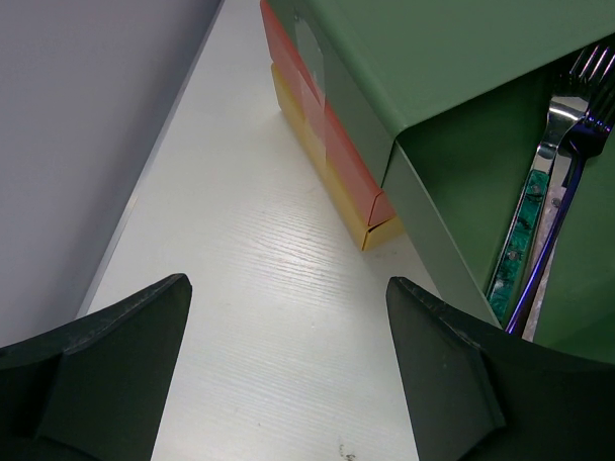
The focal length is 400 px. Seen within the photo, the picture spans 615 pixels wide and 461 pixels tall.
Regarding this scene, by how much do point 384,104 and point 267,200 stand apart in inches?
9.69

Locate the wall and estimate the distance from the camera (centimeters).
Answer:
(75, 111), 38.0 centimeters

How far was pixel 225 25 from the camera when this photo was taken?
1.722 feet

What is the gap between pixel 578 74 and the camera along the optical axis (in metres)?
0.254

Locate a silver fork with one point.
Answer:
(551,131)

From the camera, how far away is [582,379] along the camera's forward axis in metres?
0.046

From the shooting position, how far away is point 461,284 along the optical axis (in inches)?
7.86

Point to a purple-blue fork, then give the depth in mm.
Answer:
(580, 153), 253 mm

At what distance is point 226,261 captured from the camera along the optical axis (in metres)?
0.410

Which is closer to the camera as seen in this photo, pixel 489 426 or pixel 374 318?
pixel 489 426

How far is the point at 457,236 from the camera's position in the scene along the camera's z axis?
250 mm

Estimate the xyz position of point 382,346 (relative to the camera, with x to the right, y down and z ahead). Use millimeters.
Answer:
(71, 109, 372)

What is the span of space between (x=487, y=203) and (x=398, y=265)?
15.4cm

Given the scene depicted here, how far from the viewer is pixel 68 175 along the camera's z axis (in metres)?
0.388

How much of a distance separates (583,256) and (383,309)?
0.180 meters

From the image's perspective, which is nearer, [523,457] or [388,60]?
[523,457]

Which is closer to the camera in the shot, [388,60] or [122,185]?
[388,60]

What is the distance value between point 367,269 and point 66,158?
1.038 feet

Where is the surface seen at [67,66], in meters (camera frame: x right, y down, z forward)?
(-0.220, -0.151, 0.359)

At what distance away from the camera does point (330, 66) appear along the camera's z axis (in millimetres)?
239
